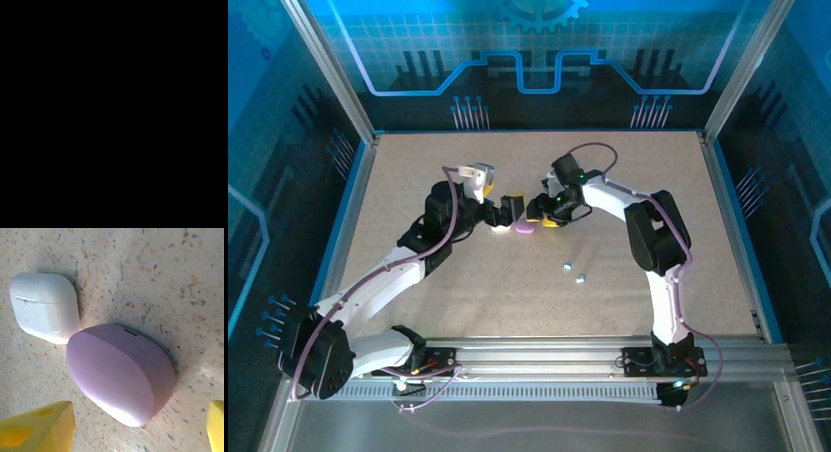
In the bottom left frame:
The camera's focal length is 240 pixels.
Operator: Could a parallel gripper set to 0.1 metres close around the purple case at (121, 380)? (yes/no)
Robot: yes
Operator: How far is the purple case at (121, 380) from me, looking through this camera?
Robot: 0.108 metres
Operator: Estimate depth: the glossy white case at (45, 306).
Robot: 0.138 metres
